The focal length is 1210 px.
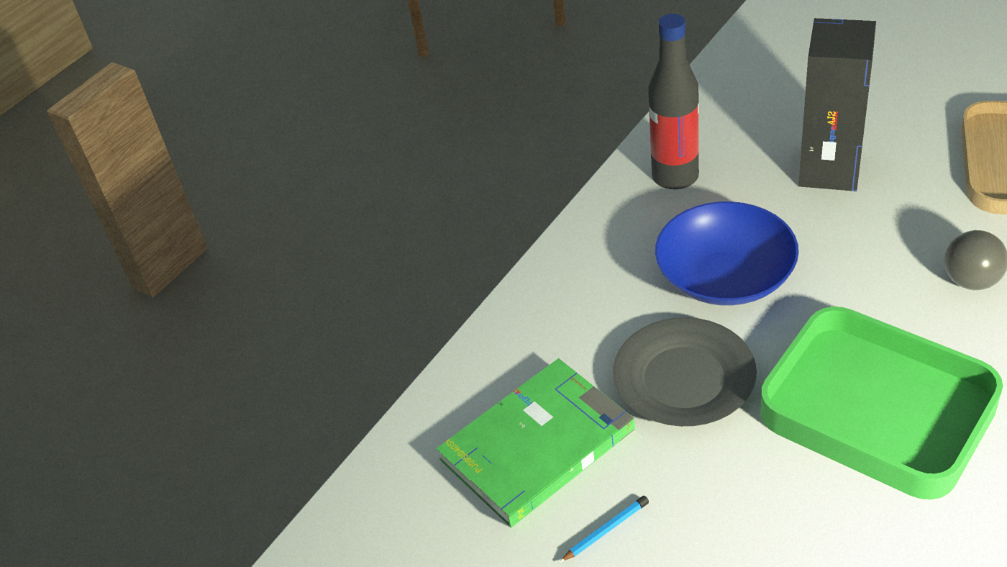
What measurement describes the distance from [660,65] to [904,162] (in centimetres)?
34.7

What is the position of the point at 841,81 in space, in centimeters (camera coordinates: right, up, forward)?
(38.6, 23.0, 138.2)

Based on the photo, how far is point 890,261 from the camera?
4.602 ft

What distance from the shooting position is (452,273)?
265.4 cm

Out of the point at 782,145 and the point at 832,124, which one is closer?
the point at 832,124

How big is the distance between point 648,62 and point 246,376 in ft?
4.349

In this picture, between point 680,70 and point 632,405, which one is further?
point 680,70

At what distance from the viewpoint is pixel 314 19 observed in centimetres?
343.7

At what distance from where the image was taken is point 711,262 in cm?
142.9

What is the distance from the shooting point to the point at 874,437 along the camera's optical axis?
123.2 centimetres

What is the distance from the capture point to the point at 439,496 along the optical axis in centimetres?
124.8

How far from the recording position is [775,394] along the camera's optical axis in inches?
50.56

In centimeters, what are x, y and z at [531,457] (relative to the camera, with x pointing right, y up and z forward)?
(2.9, -17.9, 124.4)

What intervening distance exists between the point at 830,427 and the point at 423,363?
1.332m

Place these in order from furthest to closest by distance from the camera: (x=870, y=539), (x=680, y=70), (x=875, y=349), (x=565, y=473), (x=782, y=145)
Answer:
1. (x=782, y=145)
2. (x=680, y=70)
3. (x=875, y=349)
4. (x=565, y=473)
5. (x=870, y=539)

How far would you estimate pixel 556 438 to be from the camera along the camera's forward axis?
1.258 meters

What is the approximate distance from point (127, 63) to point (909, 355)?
266.5 cm
